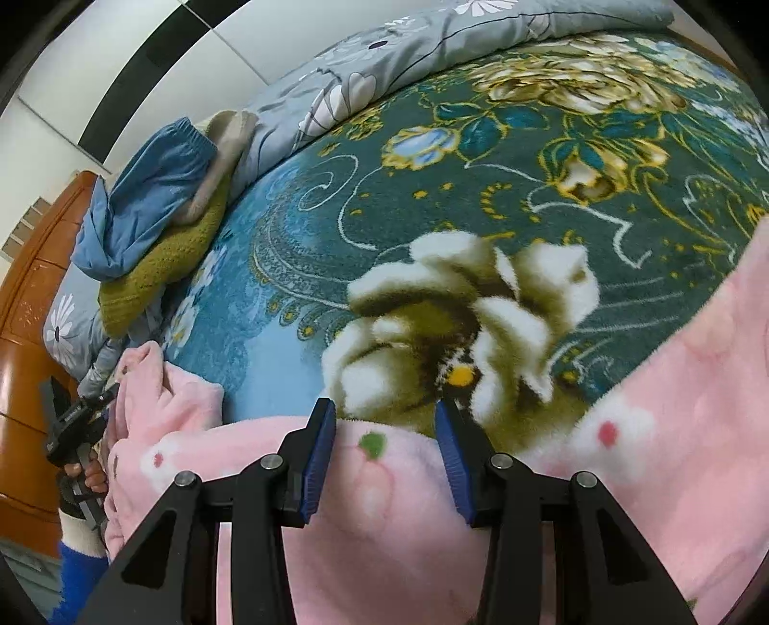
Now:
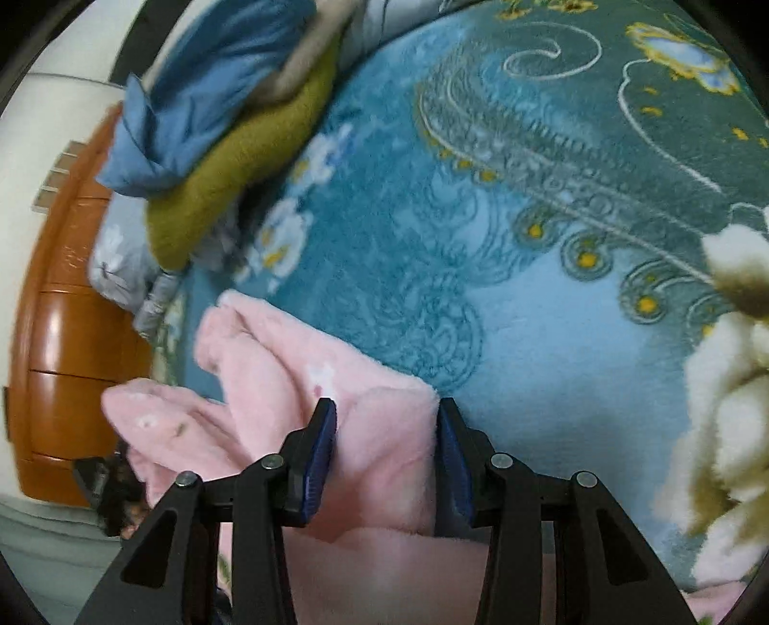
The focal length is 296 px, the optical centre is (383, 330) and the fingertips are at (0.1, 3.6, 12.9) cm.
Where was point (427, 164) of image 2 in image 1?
[246, 275]
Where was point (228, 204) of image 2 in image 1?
[154, 296]
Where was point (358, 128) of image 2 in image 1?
[228, 249]
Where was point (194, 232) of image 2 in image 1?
[131, 313]
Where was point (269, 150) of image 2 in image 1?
[180, 260]
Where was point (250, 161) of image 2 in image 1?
[168, 267]
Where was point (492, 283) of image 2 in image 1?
[254, 336]
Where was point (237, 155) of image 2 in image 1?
[160, 261]
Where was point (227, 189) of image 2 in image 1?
[153, 285]
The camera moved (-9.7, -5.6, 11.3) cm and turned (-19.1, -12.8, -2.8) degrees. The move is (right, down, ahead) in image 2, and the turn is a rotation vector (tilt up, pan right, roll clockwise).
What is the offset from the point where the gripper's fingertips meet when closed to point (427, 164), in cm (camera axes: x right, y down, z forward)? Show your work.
Match in image 1: (246, 275)
Lens distortion: too large to triangulate
Depth: about 14.9 cm
Right of the camera: about 2.5 cm
Down from the camera: about -9.5 cm
From the fingertips = (right, down, depth) - fingertips = (2.5, -9.5, 14.9) - (0.1, 3.6, 12.9) = (2.4, -13.1, 2.0) cm
Would closing now pinch that exact spot? no
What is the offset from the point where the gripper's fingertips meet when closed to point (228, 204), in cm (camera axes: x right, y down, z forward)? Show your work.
Match in image 1: (154, 296)
Lens distortion: too large to triangulate
Depth: about 24.8 cm
Right of the camera: about -15.7 cm
Down from the camera: about -12.7 cm
From the fingertips = (right, down, depth) - fingertips = (-15.7, -12.7, 24.8) - (0.1, 3.6, 12.9) = (-15.8, -16.3, 11.9) cm
Would closing now pinch that exact spot? no
